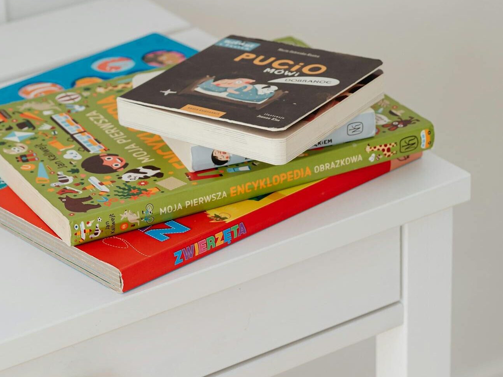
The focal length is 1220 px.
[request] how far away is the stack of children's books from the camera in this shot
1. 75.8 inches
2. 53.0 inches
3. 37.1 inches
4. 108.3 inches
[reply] 3
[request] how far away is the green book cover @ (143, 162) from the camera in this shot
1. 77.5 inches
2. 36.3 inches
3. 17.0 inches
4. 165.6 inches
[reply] 2
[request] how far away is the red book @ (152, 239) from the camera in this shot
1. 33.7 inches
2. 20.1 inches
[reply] 1
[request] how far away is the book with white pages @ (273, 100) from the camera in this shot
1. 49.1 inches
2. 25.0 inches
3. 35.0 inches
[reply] 3
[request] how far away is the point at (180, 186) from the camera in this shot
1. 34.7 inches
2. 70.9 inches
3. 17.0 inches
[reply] 1
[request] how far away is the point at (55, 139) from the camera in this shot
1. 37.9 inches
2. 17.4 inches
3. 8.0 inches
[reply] 1
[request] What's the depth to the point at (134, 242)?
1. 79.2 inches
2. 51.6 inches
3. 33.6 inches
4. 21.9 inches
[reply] 3
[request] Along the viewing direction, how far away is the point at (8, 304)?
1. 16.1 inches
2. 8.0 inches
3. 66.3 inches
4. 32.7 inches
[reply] 4
